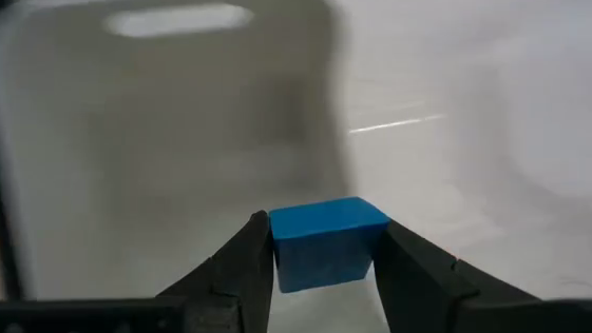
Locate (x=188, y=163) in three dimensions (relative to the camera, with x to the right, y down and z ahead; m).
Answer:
(-0.066, -0.002, 0.211)

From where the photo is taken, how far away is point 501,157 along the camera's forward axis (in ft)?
0.826

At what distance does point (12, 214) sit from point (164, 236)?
86 millimetres

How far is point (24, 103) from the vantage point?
196 mm

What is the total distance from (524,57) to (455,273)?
0.850 ft

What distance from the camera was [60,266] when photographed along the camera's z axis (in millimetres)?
197

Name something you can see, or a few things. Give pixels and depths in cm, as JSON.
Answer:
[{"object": "blue block", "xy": [324, 253], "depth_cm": 9.7}]

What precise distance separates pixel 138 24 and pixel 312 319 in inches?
8.54

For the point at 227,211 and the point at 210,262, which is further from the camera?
the point at 227,211

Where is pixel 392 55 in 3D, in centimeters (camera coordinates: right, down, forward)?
(6.7, -7.7, 23.8)

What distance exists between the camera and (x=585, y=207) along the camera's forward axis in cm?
26.4

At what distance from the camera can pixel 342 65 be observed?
0.232 m

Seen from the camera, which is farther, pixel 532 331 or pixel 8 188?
pixel 8 188

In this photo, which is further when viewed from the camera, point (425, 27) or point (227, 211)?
point (425, 27)

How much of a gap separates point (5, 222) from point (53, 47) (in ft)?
0.346

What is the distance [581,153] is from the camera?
0.265 meters

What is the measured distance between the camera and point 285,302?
0.219 meters

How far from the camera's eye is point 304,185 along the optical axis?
0.224 m
